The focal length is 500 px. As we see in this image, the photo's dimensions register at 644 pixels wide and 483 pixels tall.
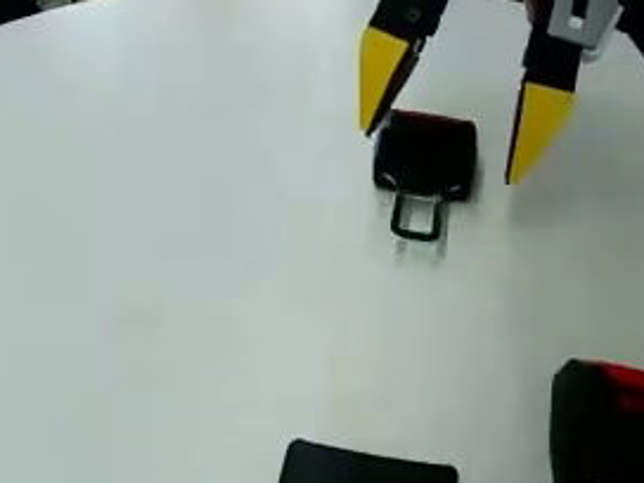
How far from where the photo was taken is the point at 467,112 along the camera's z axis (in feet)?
0.938

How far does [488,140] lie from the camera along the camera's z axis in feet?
0.872

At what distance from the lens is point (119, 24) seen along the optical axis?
1.347 feet

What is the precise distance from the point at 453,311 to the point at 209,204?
0.118 m

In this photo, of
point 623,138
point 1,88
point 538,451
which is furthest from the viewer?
point 1,88

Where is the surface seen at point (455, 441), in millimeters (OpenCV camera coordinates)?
(44, 64, 150)

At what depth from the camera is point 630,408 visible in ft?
0.424

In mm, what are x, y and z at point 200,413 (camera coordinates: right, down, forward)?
(-41, 56, 157)

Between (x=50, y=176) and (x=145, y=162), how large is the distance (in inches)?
2.29

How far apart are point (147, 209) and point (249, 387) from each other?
10.8 centimetres

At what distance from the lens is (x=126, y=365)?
169 millimetres

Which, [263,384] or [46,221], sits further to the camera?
[46,221]

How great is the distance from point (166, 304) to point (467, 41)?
305mm

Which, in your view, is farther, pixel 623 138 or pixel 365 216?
pixel 623 138

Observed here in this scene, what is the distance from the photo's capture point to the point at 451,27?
38.0cm

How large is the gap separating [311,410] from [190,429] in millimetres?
41

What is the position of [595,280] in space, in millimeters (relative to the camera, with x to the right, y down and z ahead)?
(121, 12, 200)

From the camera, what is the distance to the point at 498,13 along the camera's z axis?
41.8 cm

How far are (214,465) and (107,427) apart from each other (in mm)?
42

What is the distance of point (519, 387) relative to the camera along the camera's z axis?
0.164m

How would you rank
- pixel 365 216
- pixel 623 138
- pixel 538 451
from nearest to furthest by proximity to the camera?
pixel 538 451 < pixel 365 216 < pixel 623 138

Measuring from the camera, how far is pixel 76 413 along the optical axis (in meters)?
0.156

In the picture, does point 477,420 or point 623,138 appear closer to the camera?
point 477,420
